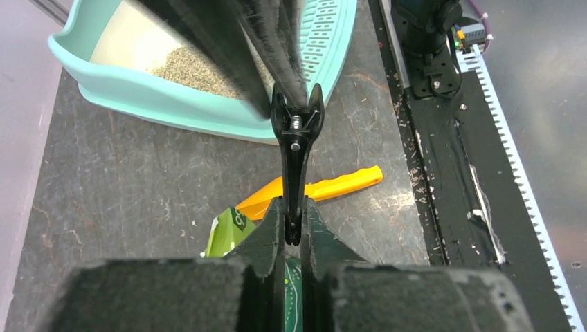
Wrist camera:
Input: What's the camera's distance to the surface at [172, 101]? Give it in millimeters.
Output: 422 mm
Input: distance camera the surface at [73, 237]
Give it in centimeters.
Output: 53.7 cm
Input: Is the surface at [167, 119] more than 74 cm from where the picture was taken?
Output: no
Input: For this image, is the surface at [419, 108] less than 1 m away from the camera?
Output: yes
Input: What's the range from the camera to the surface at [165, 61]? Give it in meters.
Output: 0.618 m
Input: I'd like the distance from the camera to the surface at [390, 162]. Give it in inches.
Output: 18.0 in
